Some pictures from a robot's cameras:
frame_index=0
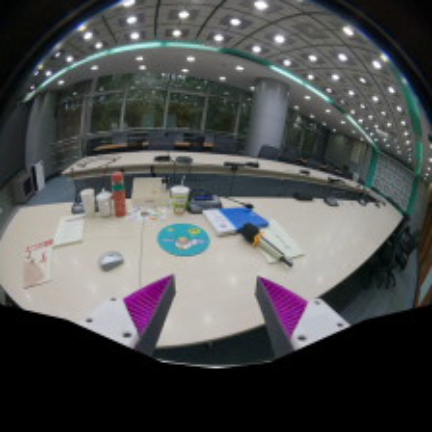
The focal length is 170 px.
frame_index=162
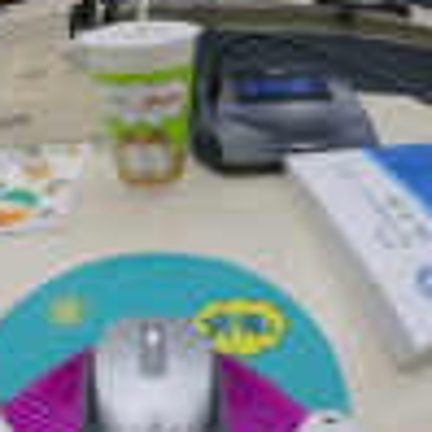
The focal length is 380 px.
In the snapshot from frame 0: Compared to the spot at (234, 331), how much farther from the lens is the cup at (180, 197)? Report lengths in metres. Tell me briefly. 0.43m.
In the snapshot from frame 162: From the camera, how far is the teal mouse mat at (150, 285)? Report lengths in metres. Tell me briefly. Somewhere near 0.25m.
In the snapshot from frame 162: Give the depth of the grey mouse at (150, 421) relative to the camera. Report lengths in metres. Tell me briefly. Looks like 0.12m.
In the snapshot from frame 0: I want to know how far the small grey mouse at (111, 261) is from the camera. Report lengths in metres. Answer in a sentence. I'd say 0.47m.
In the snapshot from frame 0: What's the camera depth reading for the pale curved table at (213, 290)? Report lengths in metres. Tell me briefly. Roughly 0.49m.
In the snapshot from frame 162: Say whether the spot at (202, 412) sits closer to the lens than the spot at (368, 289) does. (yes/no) yes
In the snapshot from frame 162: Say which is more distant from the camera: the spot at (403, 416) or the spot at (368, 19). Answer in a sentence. It would be the spot at (368, 19).
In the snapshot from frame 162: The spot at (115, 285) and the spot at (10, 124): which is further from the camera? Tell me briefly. Farther: the spot at (10, 124)
